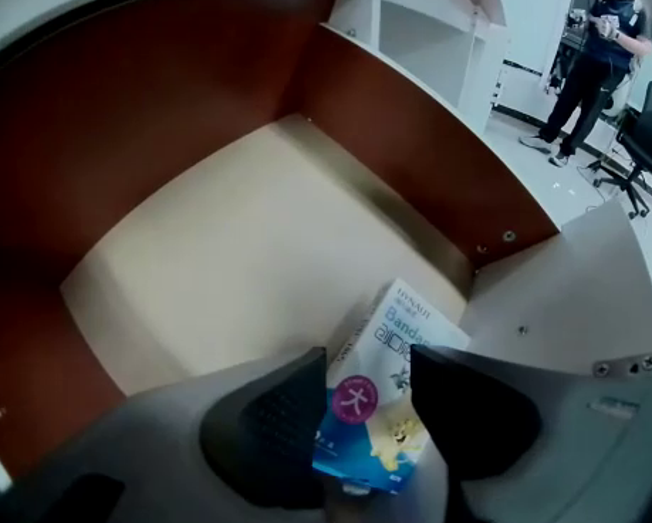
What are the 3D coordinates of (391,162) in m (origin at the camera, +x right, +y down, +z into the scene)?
(0.061, -0.095, 0.186)

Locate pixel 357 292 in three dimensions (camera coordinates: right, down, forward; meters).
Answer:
(0.024, 0.024, 0.168)

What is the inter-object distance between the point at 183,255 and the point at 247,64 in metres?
0.148

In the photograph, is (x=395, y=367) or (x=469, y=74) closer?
(x=395, y=367)

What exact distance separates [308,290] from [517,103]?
282.1 cm

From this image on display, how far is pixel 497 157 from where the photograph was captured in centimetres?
11.8

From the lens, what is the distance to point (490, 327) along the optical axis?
0.142 metres

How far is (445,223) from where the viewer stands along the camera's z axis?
0.645ft

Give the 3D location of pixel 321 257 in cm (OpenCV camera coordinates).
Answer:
(-0.3, -0.3, 16.9)

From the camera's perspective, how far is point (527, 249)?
14.8 centimetres

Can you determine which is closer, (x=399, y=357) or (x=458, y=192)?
(x=399, y=357)

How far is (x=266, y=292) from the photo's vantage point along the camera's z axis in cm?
15.2

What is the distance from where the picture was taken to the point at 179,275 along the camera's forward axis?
0.139 meters

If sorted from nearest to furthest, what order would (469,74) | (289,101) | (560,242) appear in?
(560,242), (289,101), (469,74)

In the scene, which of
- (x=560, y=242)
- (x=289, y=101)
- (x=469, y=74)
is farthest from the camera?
(x=469, y=74)

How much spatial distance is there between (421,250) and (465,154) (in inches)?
3.86

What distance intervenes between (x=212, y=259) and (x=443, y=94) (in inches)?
27.65

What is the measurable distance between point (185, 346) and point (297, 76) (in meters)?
0.240

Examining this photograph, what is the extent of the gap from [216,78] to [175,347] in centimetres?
18.2

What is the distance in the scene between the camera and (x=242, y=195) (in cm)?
16.8

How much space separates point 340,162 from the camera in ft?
0.666

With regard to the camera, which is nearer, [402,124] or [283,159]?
[402,124]

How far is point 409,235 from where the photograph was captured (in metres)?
0.197
